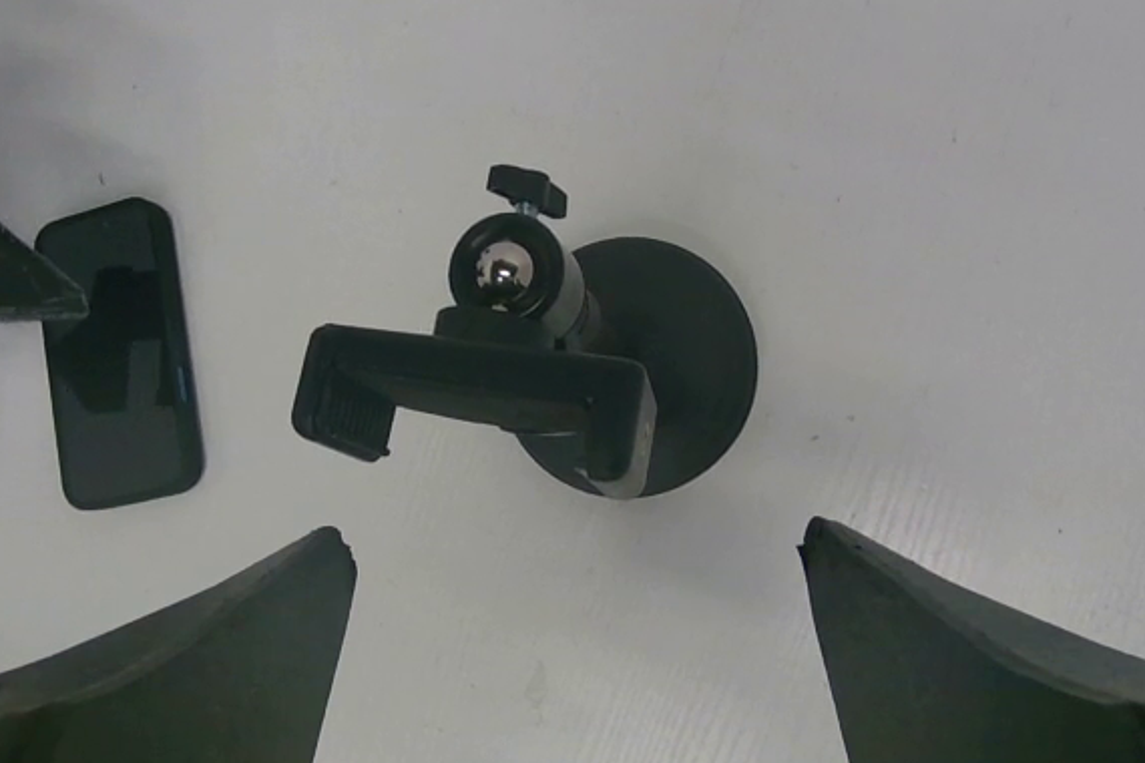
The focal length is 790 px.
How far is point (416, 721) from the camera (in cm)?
35.8
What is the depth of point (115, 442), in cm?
38.6
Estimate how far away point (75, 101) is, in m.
0.412
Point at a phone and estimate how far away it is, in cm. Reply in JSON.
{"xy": [125, 406], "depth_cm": 38.6}
